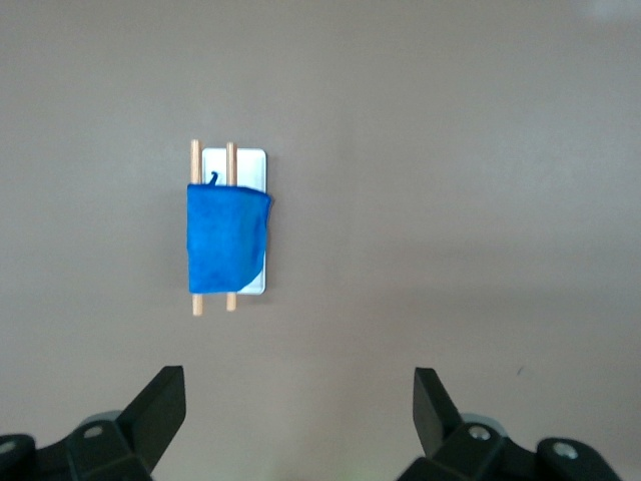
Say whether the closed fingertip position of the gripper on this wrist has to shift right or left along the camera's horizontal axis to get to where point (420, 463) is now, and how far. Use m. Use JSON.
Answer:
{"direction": "right", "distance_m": 0.032}

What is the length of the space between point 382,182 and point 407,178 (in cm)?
4.1

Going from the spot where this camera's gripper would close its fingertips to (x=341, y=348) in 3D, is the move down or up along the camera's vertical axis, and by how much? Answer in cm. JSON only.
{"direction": "down", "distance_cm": 11.8}

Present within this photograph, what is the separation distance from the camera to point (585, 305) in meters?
0.649

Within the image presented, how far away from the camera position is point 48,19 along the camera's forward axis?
2.071 ft

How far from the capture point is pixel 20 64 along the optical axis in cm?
64.1

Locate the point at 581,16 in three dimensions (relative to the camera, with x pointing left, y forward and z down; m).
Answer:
(-0.400, 0.598, -0.354)

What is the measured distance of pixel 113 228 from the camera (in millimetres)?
669

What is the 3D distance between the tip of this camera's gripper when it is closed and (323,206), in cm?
50.1

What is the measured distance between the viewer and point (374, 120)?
62.9 cm

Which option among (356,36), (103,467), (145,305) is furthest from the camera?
(145,305)

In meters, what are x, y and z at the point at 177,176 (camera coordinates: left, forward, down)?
(0.246, 0.654, -0.115)

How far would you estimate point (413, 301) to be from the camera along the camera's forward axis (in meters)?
0.661

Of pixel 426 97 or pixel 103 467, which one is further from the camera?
pixel 426 97

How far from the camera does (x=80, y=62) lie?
25.09 inches

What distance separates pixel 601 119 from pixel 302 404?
68.6 cm

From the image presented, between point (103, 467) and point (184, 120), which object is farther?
point (184, 120)

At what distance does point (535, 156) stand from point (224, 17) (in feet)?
1.802

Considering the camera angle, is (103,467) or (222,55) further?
(222,55)

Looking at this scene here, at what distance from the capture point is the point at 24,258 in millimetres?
681

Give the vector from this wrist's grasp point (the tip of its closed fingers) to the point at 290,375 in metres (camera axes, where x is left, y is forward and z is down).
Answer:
(0.047, 0.522, 0.169)

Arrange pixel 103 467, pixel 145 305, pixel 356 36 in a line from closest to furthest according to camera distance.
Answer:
pixel 103 467
pixel 356 36
pixel 145 305

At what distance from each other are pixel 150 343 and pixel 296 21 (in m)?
0.600

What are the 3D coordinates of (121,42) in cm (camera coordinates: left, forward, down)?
(33.1, 63.1, -33.2)

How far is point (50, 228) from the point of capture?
2.208 feet

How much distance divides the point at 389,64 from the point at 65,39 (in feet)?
1.746

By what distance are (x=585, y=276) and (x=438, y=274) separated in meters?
0.245
